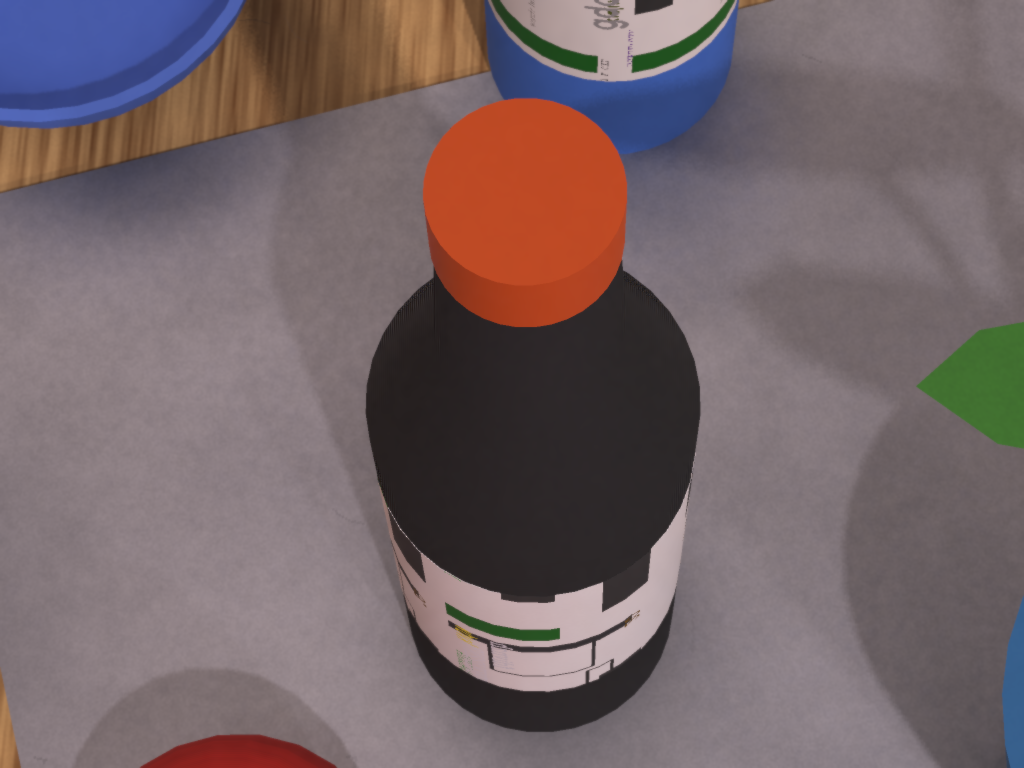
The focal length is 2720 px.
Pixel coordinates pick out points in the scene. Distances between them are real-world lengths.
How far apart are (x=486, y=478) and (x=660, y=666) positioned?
163mm

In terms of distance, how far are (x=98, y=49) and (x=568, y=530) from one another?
247 millimetres

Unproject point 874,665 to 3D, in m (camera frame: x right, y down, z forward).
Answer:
(0.081, 0.063, 0.610)

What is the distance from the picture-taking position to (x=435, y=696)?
2.000 feet

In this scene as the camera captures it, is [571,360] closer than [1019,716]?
Yes

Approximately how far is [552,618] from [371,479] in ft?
0.40

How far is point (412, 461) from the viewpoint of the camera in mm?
471

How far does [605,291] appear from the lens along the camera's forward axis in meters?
0.41

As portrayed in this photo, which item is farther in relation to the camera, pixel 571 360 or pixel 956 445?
pixel 956 445

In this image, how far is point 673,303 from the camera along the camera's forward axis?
2.101 feet

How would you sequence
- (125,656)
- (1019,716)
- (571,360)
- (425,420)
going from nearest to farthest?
(571,360) < (425,420) < (1019,716) < (125,656)

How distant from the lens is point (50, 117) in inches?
24.65

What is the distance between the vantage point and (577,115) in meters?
0.40

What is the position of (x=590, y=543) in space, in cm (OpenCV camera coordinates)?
(1.4, 2.8, 47.5)

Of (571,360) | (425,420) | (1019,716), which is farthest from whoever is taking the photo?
(1019,716)

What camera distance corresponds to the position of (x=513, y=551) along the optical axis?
0.47 metres

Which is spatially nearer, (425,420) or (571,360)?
(571,360)

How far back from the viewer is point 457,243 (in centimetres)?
39.6

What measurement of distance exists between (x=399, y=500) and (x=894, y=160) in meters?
0.22

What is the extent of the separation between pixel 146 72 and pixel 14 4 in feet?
0.13

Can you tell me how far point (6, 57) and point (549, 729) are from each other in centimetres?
21.3

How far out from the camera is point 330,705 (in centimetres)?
61.0

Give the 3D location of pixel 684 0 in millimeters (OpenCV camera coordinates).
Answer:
(37, -83, 587)
